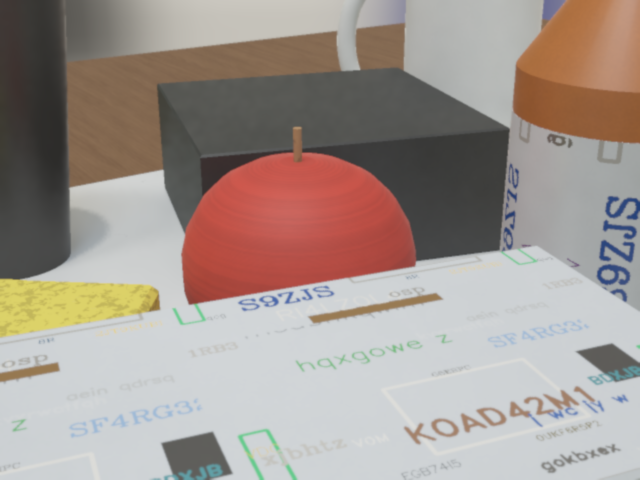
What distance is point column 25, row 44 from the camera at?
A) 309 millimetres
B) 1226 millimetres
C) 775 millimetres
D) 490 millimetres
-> A
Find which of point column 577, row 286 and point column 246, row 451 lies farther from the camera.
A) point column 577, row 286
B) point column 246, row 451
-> A
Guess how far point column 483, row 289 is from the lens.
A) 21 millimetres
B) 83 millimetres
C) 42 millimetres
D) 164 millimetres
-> D
